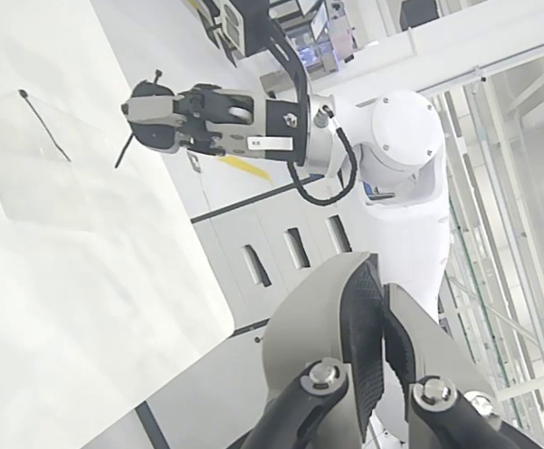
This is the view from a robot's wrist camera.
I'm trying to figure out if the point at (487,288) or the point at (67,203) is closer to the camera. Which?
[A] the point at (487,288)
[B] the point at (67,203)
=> [B] the point at (67,203)
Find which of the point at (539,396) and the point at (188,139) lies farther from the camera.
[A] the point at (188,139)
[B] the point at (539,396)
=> [B] the point at (539,396)
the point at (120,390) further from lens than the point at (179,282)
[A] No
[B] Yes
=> [A] No
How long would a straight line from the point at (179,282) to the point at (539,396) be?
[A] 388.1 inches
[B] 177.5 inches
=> [B] 177.5 inches
